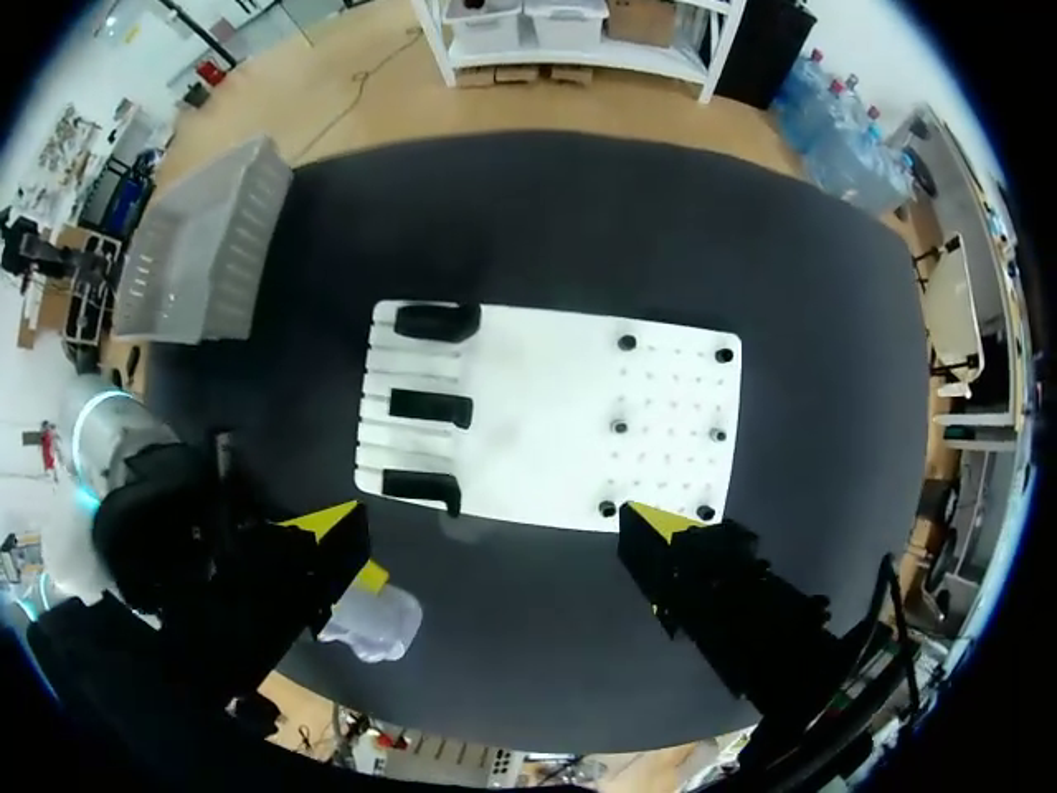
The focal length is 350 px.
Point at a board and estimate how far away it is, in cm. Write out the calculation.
Location: (545, 422)
Edge pixels: (536, 524), (559, 310)
Size in pixels = sqrt((559 - 536)**2 + (524 - 310)**2) = 215 px
Physical size ~ 15.8 cm
Distance = focal length * physical size / size in pixels = 350 * 15.8 / 215 = 25.7 cm
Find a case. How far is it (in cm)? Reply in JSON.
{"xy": [375, 622], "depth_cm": 10.2}
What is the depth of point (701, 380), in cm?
23.2
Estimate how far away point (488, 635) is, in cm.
24.8
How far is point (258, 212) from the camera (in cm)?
27.0
